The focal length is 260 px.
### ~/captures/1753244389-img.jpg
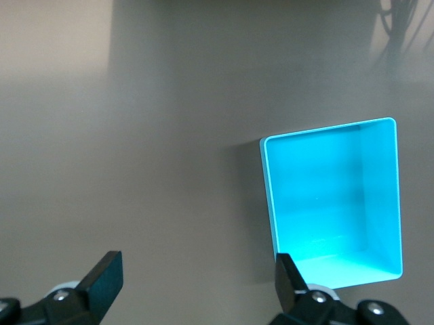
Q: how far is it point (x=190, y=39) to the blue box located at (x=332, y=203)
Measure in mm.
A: 450
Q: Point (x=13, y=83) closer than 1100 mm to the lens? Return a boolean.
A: true
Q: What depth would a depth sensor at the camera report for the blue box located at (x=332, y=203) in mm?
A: 568
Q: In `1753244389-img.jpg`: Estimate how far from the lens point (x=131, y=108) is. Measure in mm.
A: 528
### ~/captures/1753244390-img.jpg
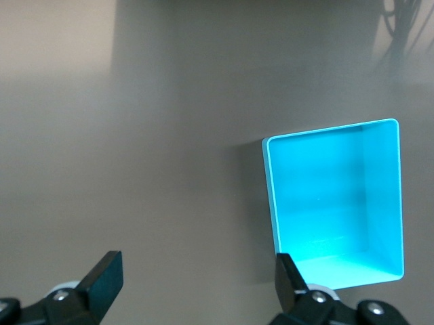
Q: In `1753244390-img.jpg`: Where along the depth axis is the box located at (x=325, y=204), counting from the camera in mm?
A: 568
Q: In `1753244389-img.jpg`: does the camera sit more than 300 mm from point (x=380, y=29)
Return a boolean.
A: true
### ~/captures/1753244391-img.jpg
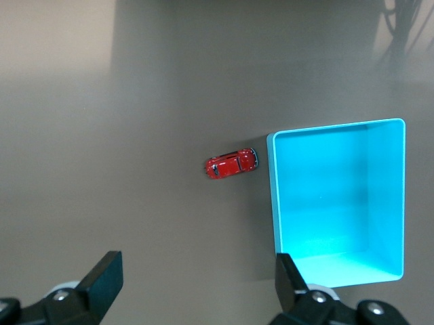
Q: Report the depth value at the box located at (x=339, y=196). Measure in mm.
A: 565
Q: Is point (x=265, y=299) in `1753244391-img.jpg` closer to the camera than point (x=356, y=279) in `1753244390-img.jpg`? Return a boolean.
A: false
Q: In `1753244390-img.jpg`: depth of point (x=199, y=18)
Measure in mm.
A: 509
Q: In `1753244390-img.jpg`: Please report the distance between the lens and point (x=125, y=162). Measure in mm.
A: 541
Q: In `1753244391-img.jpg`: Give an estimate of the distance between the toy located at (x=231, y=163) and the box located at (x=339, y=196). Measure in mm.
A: 251
